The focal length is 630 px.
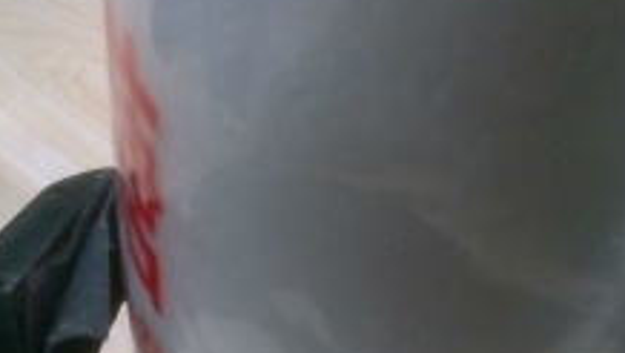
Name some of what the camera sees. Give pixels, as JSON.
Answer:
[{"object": "film", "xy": [477, 193]}]

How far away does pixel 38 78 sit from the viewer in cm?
28.4

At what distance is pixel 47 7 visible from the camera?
0.353 m

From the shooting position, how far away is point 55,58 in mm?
301

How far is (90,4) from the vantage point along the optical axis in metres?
0.358
